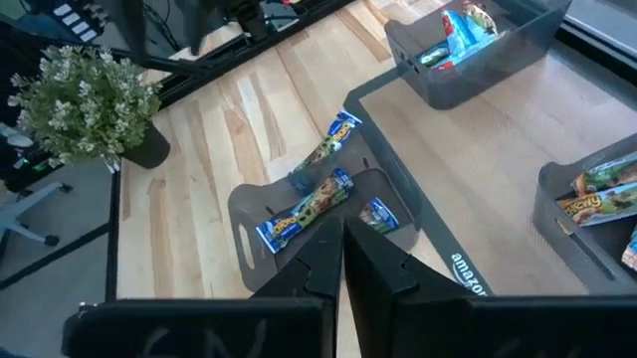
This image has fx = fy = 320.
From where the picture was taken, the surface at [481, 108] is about 16.7 inches away.
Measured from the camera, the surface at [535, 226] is 13.0 inches away.
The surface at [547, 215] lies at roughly 11.5 inches from the camera.
